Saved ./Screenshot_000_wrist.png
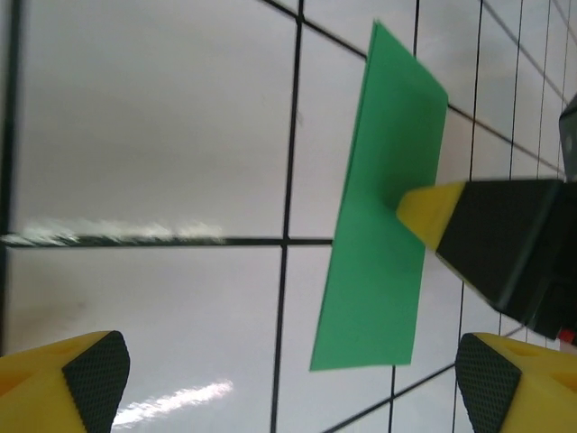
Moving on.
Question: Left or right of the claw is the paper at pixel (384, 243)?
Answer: Right.

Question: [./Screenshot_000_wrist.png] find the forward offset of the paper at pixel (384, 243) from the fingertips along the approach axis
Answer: ~114 millimeters.

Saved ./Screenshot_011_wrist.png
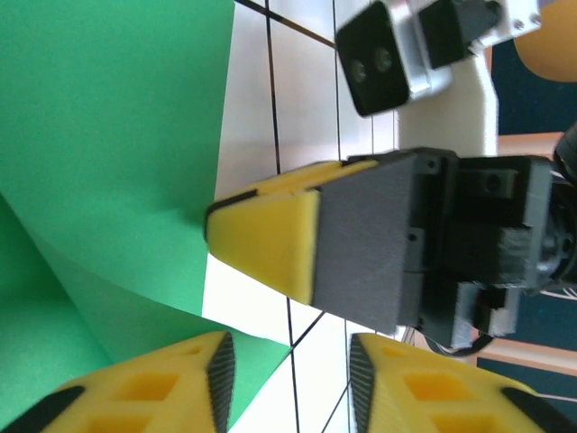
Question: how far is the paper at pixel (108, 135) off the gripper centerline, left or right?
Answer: Left 58 millimeters.

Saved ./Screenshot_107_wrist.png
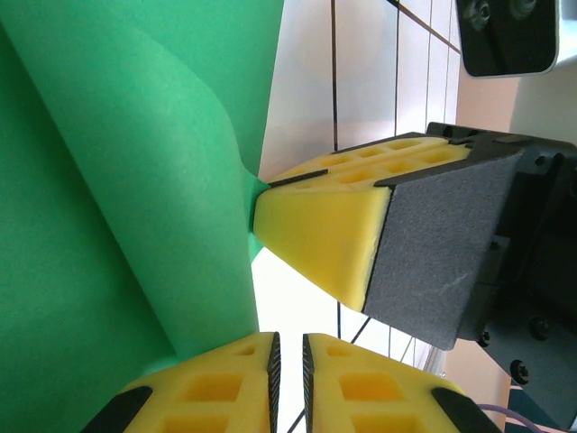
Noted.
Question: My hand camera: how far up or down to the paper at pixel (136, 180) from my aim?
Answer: Up 51 millimeters.

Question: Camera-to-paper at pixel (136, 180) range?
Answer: ~62 millimeters.

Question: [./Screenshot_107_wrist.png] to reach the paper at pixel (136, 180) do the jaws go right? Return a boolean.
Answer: False

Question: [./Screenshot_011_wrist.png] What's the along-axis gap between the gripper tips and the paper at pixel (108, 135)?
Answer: ~44 millimeters.

